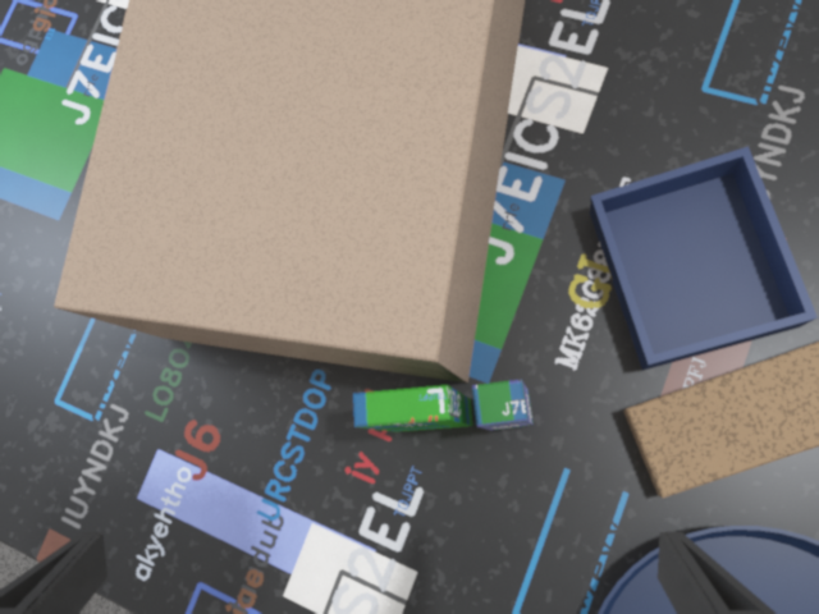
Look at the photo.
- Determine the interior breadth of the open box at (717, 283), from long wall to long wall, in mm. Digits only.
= 59
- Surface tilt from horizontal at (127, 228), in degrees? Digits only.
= 0
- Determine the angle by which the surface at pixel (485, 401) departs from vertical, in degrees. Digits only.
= 90
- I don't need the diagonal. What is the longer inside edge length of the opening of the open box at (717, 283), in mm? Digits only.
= 68
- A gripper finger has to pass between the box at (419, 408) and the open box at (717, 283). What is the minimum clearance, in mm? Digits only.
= 74
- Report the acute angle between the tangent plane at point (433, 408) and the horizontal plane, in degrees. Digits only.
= 0
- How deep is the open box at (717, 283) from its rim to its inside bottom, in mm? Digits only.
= 20
